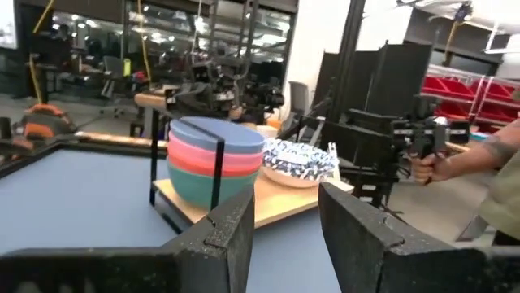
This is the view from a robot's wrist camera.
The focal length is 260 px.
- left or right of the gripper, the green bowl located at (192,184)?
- Left.
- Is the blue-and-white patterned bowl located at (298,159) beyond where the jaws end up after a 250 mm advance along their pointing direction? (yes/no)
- Yes.
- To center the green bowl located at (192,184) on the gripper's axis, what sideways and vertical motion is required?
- 10.9 cm to the left / 11.7 cm down.
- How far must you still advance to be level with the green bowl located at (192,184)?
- 23.3 cm.
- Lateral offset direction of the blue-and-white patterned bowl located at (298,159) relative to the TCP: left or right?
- Right.
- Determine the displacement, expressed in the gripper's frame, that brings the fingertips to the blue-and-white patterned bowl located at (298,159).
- 6.2 cm to the right / 14.8 cm down / 39.9 cm forward.
